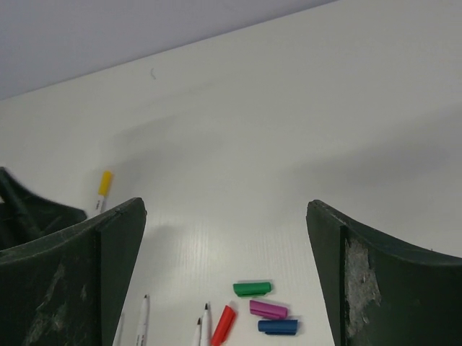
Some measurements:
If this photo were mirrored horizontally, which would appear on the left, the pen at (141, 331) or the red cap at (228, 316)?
the red cap
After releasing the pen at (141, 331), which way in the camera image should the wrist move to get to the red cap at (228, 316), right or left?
right
